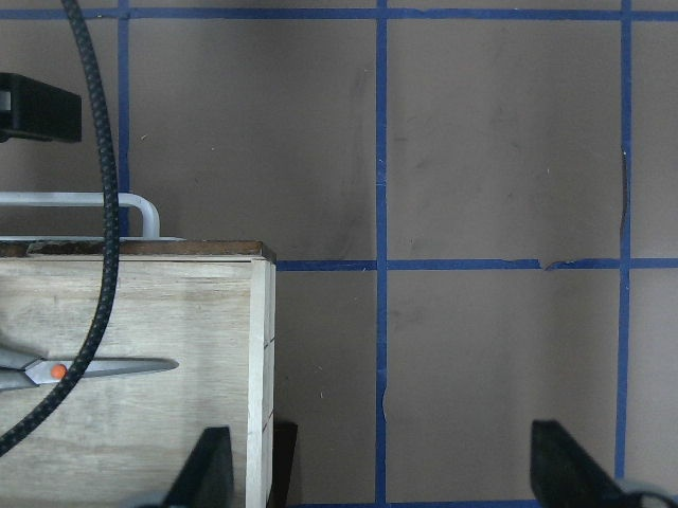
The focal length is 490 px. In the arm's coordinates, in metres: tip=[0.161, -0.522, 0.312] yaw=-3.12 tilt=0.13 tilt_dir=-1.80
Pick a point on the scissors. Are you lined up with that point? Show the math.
Scissors: pixel (22, 369)
Spot straight below the gripper: (346, 323)
Gap right in the image ≈ -0.232 m
Gap up in the image ≈ -0.014 m
Image right, in the arm's axes = (cos(yaw), sin(yaw)) = (cos(-3.12), sin(-3.12)) = (-1.000, -0.022)
Image up, in the arm's axes = (-sin(yaw), cos(yaw)) = (0.022, -1.000)
Move = gap right × image right + gap up × image up = -0.232 × (-1.000, -0.022) + (-0.014) × (0.022, -1.000) = (0.232, 0.019) m
Goal = tip + move = (0.161, -0.522) + (0.232, 0.019) = (0.393, -0.503) m
Distance to move = √(0.232² + 0.019²) = 0.233 m
Lined up (within 0.02 m)? 0.233 ≥ 0.02, so no
